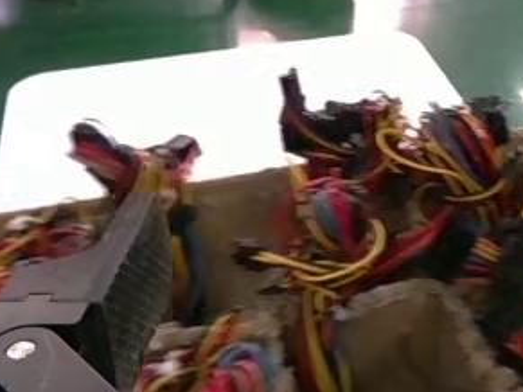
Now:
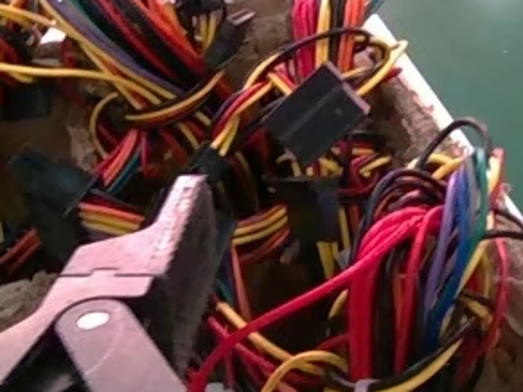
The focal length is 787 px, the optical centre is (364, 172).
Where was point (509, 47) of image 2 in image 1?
out of view
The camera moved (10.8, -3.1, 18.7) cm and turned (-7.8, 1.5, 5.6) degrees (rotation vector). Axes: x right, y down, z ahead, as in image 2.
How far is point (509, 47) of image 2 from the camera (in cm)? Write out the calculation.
Same point in image 1: out of view, so can't triangulate
Estimated depth ≈ 182.9 cm
